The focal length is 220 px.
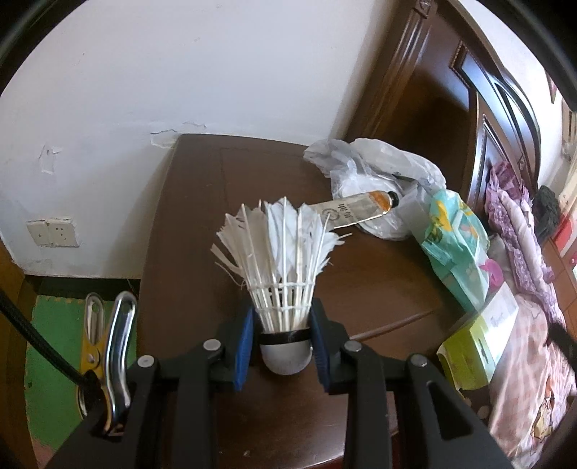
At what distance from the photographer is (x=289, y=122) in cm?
34.4

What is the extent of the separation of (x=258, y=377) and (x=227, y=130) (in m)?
0.351

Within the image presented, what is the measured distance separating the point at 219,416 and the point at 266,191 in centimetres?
21.0

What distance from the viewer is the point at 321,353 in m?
0.080

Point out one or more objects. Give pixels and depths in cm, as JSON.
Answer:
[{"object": "worn white shuttlecock", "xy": [280, 260], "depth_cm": 10.5}, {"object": "teal wipes pack", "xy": [457, 245], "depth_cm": 18.1}, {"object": "crumpled white plastic bag", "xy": [374, 173], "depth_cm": 26.7}, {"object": "dark wooden nightstand", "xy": [202, 217], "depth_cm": 18.1}]

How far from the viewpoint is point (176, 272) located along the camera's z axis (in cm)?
13.8

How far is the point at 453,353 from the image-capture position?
116 millimetres

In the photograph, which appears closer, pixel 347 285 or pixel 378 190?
pixel 347 285

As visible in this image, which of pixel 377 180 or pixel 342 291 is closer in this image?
pixel 342 291

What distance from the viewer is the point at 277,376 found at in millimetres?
110

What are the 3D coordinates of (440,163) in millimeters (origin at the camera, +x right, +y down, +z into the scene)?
(328, -167, 343)

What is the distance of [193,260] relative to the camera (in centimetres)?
14.9

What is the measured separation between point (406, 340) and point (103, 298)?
2.616 ft

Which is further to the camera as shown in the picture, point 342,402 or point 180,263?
point 180,263

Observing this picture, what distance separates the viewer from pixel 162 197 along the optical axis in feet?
0.612

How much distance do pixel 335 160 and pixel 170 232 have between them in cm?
21.5

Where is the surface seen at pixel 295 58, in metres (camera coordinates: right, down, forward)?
(0.024, -0.298, 0.258)

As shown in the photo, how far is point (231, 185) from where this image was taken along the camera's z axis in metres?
0.225
